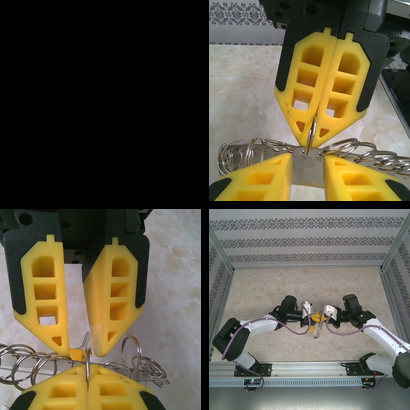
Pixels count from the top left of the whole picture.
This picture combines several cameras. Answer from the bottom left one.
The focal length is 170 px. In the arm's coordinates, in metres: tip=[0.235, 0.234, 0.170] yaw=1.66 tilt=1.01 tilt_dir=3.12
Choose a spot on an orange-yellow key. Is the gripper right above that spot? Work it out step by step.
Orange-yellow key: at (76, 354)
Going straight down, the gripper lands at: (68, 396)
Gap right in the picture ≈ 0.007 m
Gap up in the picture ≈ 0.056 m
Picture right, in the arm's axes = (cos(yaw), sin(yaw)) = (cos(1.66), sin(1.66)) = (-0.089, 0.996)
Picture up, in the arm's axes = (-sin(yaw), cos(yaw)) = (-0.996, -0.089)
Move = gap right * picture right + gap up * picture up = 0.007 * (-0.089, 0.996) + 0.056 * (-0.996, -0.089) = (-0.056, 0.002) m
New position = tip + move = (0.235, 0.234) + (-0.056, 0.002) = (0.179, 0.236) m
Length of the move = sqrt((-0.056)^2 + 0.002^2) = 0.056 m
Lined up (within 0.02 m)? 0.056 >= 0.02, so no
